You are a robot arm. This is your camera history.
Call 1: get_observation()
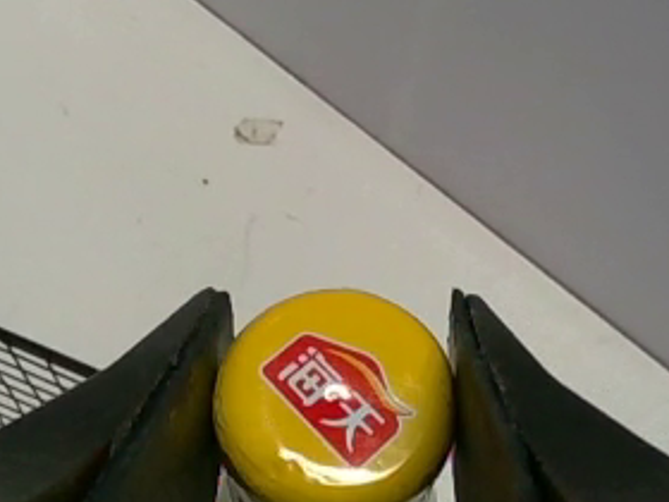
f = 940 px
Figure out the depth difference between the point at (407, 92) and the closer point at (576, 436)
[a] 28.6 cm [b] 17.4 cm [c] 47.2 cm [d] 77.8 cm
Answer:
[c]
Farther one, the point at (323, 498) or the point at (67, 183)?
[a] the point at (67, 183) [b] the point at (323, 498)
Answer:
[a]
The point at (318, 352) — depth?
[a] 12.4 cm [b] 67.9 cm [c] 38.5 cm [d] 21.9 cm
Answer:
[a]
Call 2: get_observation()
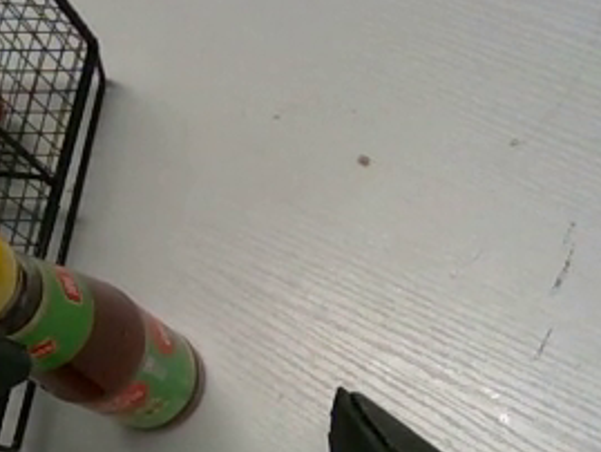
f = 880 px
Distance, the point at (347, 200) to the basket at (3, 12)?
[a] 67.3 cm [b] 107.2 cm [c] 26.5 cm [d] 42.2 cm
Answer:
[c]
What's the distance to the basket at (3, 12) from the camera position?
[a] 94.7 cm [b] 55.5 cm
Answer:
[b]
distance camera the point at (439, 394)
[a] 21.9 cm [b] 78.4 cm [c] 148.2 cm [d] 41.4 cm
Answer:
[d]
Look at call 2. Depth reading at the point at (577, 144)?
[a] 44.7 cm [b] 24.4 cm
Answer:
[a]
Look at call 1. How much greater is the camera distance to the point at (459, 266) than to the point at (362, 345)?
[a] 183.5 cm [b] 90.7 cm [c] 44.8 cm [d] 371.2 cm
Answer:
[c]
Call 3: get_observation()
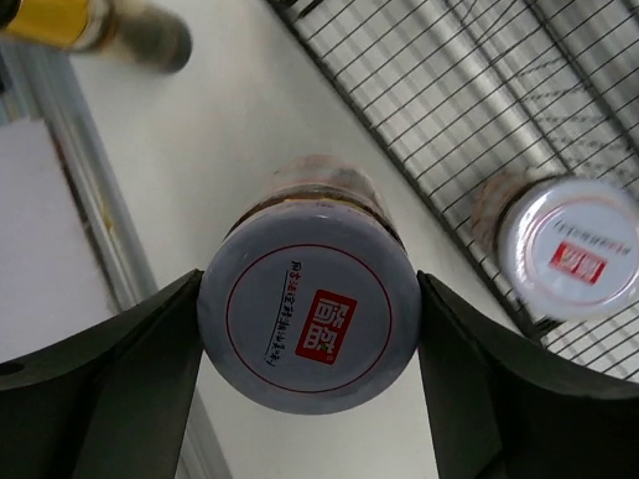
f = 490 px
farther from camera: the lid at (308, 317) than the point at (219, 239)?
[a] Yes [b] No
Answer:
[b]
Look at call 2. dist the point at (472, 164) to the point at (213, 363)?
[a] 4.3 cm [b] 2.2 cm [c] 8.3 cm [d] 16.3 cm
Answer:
[d]
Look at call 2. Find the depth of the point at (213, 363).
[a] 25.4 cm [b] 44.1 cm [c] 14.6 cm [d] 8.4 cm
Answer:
[b]
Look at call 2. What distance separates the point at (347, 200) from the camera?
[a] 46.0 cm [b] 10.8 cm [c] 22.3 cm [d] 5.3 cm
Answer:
[a]
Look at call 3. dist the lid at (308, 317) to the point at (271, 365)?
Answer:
1.8 cm
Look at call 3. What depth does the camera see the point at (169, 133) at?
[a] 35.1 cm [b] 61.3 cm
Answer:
[a]
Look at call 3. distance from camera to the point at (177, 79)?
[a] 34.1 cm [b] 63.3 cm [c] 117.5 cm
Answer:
[a]
